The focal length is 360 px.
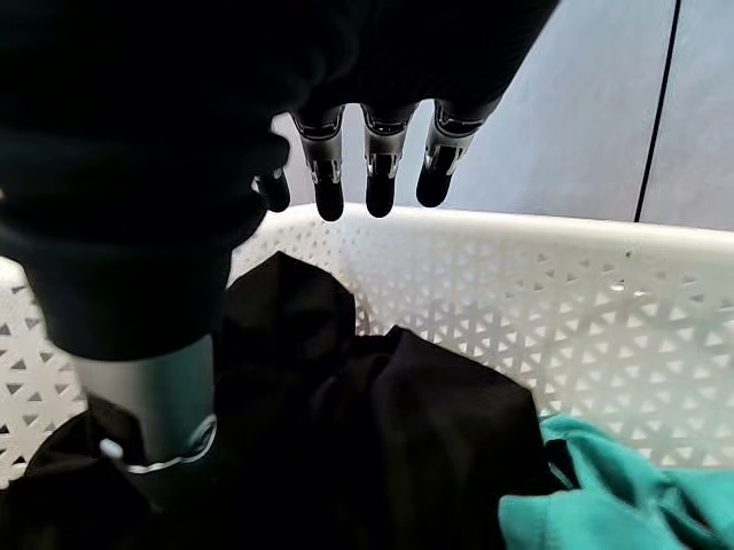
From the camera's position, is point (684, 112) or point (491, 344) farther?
point (684, 112)

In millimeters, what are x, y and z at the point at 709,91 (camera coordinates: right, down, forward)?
(379, -211, 372)

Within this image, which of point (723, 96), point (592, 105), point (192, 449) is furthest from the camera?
point (592, 105)

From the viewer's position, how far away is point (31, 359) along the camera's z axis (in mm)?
146

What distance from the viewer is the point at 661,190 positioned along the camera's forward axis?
42.6 cm

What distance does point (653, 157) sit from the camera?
0.428 m

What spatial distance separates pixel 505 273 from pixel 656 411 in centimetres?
9.5

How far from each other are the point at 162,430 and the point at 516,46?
3.95 inches

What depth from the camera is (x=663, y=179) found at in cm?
42.2

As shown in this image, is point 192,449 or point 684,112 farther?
point 684,112

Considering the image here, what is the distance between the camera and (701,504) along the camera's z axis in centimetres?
12.1

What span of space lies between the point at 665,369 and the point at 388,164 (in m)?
0.157

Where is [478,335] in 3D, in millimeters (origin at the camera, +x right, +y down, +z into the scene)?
(82, 28, 230)

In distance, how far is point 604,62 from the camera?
0.441 m

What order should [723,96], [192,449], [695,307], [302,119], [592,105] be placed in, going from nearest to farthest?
[192,449]
[302,119]
[695,307]
[723,96]
[592,105]

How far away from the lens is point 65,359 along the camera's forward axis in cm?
15.0

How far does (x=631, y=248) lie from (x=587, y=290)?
0.028m

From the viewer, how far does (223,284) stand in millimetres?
64

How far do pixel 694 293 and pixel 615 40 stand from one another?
440 millimetres

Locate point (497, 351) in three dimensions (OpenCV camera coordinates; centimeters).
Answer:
(9.1, 3.7, 22.4)

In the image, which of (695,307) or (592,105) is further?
(592,105)

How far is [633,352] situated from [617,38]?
449 mm

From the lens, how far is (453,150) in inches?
4.89
